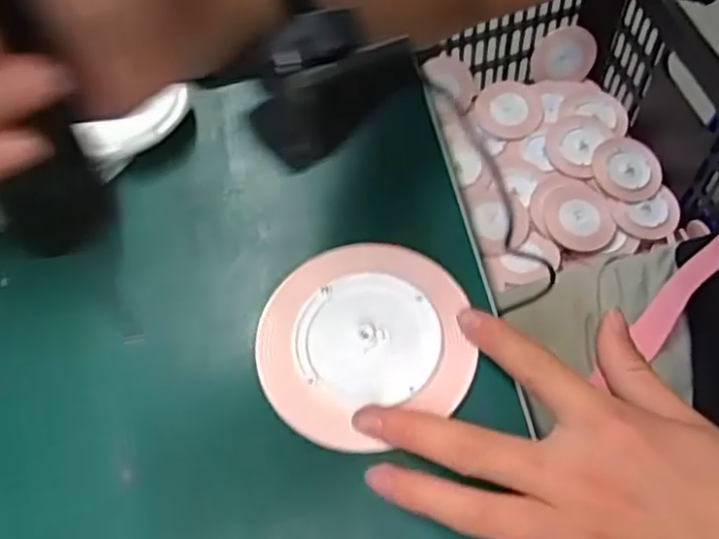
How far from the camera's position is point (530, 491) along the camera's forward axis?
0.901 ft

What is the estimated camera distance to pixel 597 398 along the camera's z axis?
0.919 feet

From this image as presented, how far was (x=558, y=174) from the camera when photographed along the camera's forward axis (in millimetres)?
993

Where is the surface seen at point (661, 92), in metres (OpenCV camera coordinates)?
(0.414, -0.243, 0.955)

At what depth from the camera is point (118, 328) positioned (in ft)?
1.132

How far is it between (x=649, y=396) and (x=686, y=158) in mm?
754

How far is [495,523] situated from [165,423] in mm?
155

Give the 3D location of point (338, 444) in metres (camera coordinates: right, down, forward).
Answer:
(-0.009, 0.077, 0.313)

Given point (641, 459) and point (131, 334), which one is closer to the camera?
point (641, 459)

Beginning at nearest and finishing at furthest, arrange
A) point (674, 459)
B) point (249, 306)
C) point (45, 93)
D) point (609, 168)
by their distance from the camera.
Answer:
point (45, 93)
point (674, 459)
point (249, 306)
point (609, 168)

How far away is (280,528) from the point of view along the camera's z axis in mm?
304

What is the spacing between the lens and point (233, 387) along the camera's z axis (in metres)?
0.338

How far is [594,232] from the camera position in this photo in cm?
95.0

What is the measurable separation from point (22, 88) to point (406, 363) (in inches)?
8.07

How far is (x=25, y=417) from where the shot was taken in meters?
0.324

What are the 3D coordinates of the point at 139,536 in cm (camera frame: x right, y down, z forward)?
(-9.3, 11.3, 30.5)

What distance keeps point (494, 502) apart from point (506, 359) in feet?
0.211

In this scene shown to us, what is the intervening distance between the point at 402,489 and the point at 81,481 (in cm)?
14.0

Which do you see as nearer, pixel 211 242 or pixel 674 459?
pixel 674 459

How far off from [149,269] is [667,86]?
0.818m

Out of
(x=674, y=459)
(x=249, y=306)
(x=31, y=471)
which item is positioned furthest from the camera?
(x=249, y=306)

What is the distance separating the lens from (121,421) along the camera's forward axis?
0.330 meters
